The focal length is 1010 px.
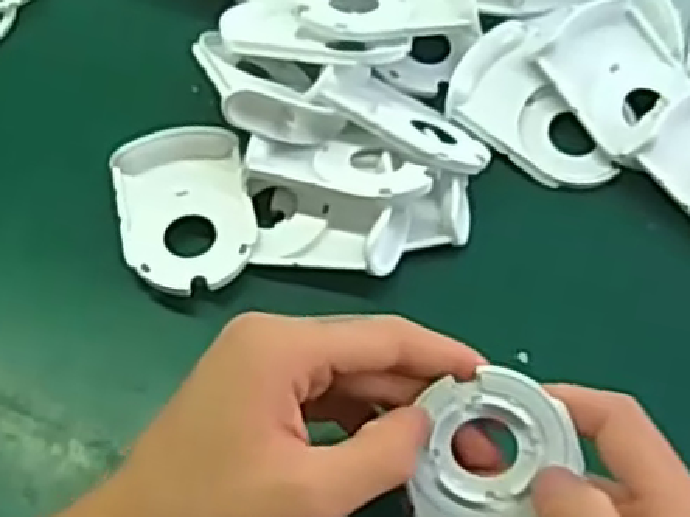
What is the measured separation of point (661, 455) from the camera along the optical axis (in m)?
0.32

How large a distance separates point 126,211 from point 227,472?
0.18 metres

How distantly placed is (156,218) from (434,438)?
17.4 centimetres

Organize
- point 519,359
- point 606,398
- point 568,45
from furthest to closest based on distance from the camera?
point 568,45, point 519,359, point 606,398

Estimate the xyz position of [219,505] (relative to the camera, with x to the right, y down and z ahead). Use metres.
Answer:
(-0.037, 0.074, 0.298)

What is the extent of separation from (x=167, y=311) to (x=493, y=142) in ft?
0.55

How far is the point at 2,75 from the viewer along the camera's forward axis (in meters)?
0.51

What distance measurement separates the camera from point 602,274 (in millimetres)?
455

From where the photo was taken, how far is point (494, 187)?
46.8cm

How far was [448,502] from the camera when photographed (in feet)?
1.10

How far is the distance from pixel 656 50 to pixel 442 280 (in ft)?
0.50

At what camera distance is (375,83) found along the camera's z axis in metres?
0.49

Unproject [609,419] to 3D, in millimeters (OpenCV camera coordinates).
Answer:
(82, 51, 326)

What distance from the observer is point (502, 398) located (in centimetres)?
33.2

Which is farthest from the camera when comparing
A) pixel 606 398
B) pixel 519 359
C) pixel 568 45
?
pixel 568 45

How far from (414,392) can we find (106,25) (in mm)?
309

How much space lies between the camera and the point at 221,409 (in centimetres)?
30.3

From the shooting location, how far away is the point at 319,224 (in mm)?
443

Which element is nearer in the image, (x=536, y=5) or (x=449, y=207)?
(x=449, y=207)

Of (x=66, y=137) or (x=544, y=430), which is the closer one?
(x=544, y=430)

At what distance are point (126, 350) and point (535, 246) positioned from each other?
185 millimetres

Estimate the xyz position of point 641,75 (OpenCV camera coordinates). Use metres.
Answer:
(0.134, -0.083, 0.483)

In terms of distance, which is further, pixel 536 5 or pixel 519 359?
pixel 536 5
